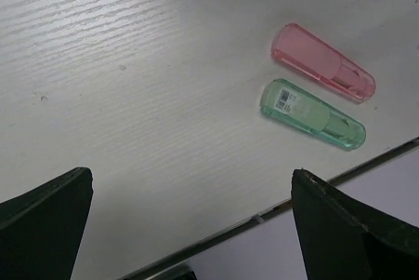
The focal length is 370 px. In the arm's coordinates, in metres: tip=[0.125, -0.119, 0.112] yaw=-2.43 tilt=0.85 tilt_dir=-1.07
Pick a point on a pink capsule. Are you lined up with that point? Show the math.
Pink capsule: pixel (323, 63)
Spot straight below the gripper: (160, 151)
Offset right in the image ≈ 0.112 m
Offset up in the image ≈ 0.061 m
Image right, in the arm's axes = (cos(yaw), sin(yaw)) = (cos(-2.43), sin(-2.43)) = (-0.757, -0.653)
Image up, in the arm's axes = (-sin(yaw), cos(yaw)) = (0.653, -0.757)
Move = offset right * image right + offset up * image up = 0.112 * (-0.757, -0.653) + 0.061 * (0.653, -0.757) = (-0.045, -0.119) m
Goal = tip + move = (0.125, -0.119) + (-0.045, -0.119) = (0.080, -0.238) m
Length of the move = sqrt((-0.045)^2 + (-0.119)^2) = 0.127 m
Lined up (within 0.02 m)? 0.127 >= 0.02, so no
